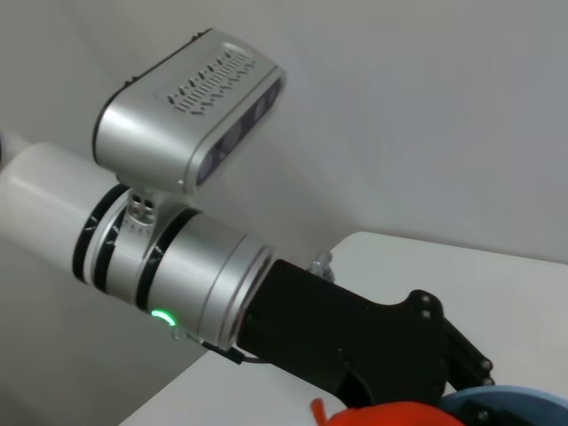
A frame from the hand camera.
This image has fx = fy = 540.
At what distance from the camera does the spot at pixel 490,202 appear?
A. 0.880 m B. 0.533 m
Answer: B
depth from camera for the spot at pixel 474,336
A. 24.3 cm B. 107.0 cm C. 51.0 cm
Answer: C
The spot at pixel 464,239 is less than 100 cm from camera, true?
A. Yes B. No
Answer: A
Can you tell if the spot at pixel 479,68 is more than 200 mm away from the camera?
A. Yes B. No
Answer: A
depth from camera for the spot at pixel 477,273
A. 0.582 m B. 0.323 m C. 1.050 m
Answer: A
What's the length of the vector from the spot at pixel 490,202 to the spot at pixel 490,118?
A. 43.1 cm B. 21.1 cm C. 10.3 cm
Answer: C
